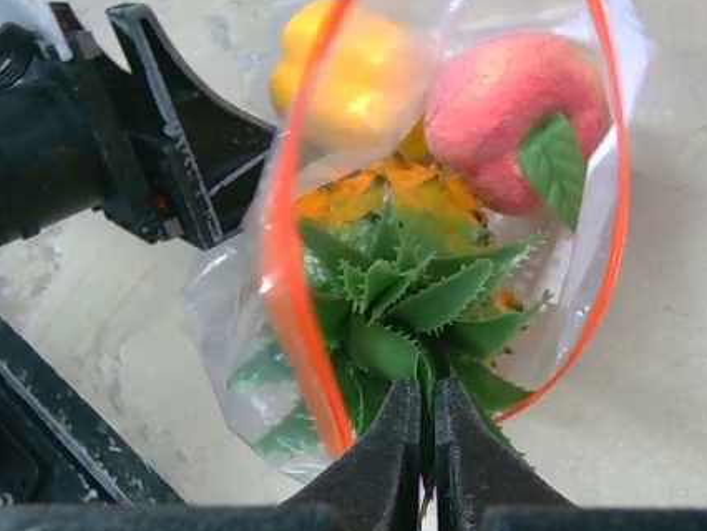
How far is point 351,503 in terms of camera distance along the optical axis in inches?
3.06

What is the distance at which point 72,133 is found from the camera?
27.4cm

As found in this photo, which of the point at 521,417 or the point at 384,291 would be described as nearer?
the point at 384,291

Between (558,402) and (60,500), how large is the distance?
33.1 cm

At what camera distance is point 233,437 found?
37.6 cm

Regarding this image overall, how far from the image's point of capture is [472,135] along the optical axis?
8.65 inches

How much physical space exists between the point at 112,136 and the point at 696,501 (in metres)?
0.28

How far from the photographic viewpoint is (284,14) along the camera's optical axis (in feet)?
1.44

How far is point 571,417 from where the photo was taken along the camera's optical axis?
0.920ft

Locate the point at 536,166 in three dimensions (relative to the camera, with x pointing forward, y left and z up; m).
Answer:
(0.213, -0.061, 0.033)

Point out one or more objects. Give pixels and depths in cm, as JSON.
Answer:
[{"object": "pineapple", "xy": [390, 306], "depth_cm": 16.7}, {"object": "red fruit", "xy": [515, 98], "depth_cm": 21.5}]

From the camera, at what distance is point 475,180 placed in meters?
0.23

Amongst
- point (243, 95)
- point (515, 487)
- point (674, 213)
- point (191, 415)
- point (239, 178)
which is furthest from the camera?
point (243, 95)

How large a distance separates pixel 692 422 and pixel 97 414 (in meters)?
0.36

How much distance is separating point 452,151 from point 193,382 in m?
0.25

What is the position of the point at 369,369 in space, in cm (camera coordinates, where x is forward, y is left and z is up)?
(16.7, -0.4, -2.7)

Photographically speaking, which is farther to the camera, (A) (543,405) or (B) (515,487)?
(A) (543,405)

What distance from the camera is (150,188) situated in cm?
29.9
